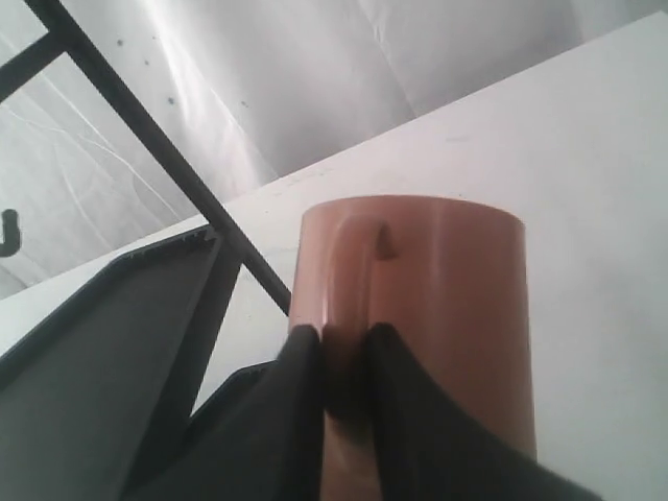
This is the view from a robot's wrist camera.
Prompt: is the spot at pixel (604, 281) nearer to camera compared to the shelf at (104, 355)
Answer yes or no.
Response: no

Prompt: Less than 47 centimeters between the lens and the rack bar at (157, 136)? Answer yes or no.
Response: yes

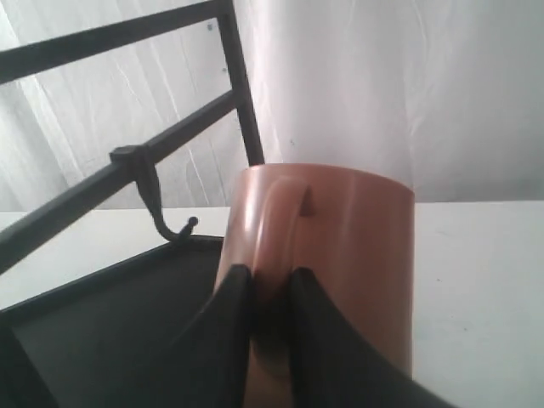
Prompt: is the rack hook at (150, 189) nearer to camera compared to the spot at pixel (169, 93)
Answer yes or no.
Response: yes

Prompt: Less than 30 centimeters between the lens and the spot at pixel (514, 347)? Answer yes or no.
Response: no

